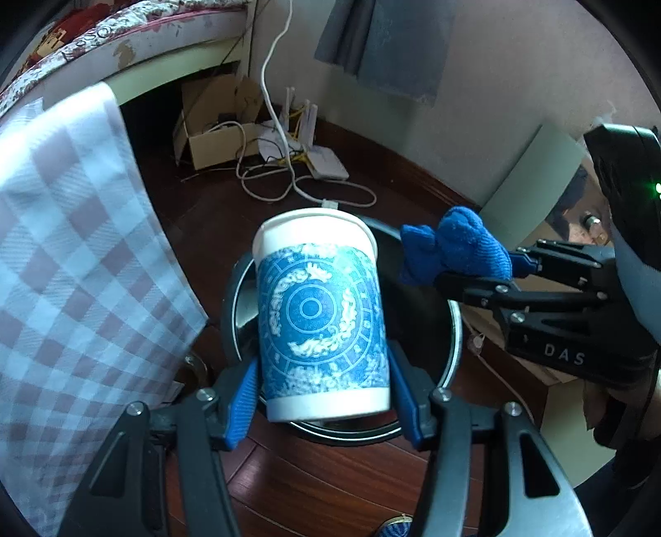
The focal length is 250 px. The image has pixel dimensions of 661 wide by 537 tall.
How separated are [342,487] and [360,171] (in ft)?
2.640

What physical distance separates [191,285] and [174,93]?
2.148 ft

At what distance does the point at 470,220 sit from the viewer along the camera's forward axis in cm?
13.0

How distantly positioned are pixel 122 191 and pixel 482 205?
83.7 centimetres

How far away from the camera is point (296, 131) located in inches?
26.94

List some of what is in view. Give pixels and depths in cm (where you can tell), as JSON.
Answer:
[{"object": "checked purple-and-white fabric", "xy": [70, 256]}, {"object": "paper cup", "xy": [322, 314], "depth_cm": 9.0}]

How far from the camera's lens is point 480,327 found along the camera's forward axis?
504 millimetres

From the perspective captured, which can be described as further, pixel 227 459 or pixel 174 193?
pixel 174 193

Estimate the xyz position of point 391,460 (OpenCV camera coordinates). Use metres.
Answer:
(0.125, 0.326, 0.365)

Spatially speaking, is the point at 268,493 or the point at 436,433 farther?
the point at 268,493

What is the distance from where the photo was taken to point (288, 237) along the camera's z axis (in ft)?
0.348

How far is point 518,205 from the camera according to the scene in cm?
39.7

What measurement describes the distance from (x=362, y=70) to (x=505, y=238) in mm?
468

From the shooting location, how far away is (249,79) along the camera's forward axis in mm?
604

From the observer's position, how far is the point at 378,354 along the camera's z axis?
9.2cm

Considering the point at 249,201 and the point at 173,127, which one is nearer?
the point at 249,201

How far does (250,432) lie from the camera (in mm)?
357

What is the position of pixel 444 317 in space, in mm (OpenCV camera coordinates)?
(134, 39, 255)
